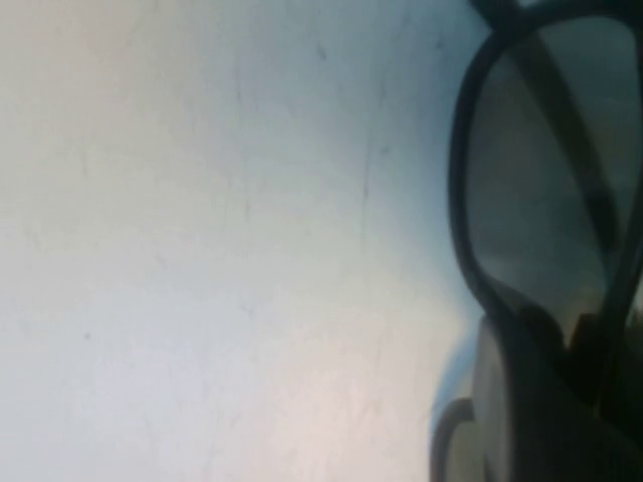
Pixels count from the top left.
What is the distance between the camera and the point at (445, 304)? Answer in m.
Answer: 0.145 m
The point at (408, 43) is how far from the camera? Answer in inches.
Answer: 5.1 in
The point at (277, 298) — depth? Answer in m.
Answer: 0.148 m
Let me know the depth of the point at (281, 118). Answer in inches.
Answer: 5.3 in
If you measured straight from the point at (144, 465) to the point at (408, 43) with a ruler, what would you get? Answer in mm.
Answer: 125 mm
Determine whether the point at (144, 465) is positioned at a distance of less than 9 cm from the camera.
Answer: no
